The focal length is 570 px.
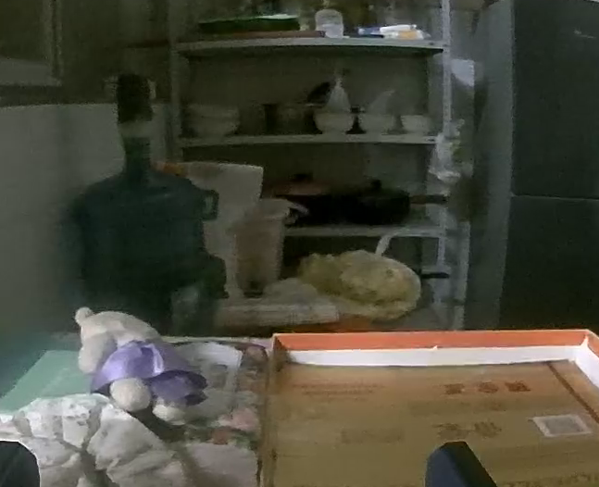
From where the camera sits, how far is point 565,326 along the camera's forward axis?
2.067 m

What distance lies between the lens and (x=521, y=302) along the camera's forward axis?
2.021 m

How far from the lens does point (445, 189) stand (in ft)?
6.999

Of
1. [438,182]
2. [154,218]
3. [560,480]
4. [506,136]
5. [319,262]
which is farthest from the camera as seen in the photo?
[438,182]

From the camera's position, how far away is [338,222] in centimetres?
215.4

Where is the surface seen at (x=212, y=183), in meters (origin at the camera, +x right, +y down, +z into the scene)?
(-0.222, -0.155, 1.450)

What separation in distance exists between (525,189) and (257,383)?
1794mm

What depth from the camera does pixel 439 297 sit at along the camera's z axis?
2.322m

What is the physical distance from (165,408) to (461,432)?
0.219 m

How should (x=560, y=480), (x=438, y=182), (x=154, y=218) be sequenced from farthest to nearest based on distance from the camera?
(x=438, y=182) → (x=154, y=218) → (x=560, y=480)

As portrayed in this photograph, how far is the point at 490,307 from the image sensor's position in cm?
212.7

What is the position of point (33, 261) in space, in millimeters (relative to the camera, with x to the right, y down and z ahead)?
(-453, 26, 899)

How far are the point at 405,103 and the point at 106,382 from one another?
217.5cm

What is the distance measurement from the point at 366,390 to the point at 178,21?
7.045 ft

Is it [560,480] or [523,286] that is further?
[523,286]

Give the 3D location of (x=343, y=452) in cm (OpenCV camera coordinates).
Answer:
(3.1, 13.7, 35.9)

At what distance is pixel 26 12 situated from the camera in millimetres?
1051

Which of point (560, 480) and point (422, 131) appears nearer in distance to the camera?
point (560, 480)

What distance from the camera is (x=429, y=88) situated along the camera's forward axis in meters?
2.243

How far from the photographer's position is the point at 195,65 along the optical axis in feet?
7.325

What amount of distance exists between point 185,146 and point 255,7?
0.697 m

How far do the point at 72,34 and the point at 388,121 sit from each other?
1176 millimetres

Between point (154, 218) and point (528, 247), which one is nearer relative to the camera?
point (154, 218)
